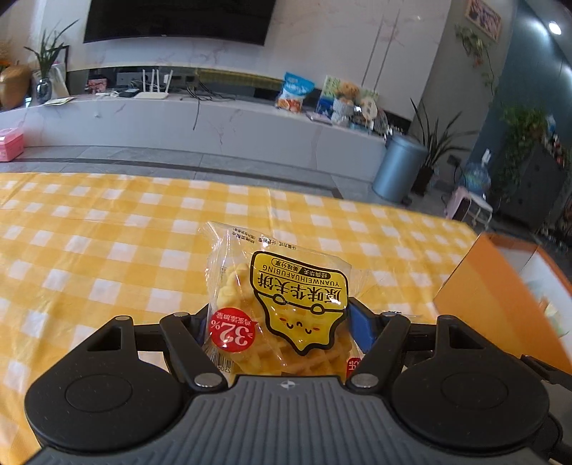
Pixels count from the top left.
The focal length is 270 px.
### Of the two, the surface at <126, 325> and the checked cloth @ <107, 233>, which is closest to the camera?
The surface at <126, 325> is in front.

### how far between the surface at <429, 52> and the surface at <405, 30>
Just about 23.7 cm.

### depth of the waffle packet @ <275, 304>
Maybe 12.2 cm.

### 320 cm — is the surface at <496, 109> closer than that to the camera?
yes

### What depth would a depth sensor at the camera report for the surface at <486, 333>?
I'd estimate 20.3 cm.

### Is the surface at <239, 187> farther from the camera than the surface at <429, 52>?
no

### What depth would a depth sensor at the camera report for the surface at <99, 241>?
Maybe 24.1 cm.

### How far is the checked cloth @ <107, 233> to the waffle packet @ <275, 304>?
24.2 cm

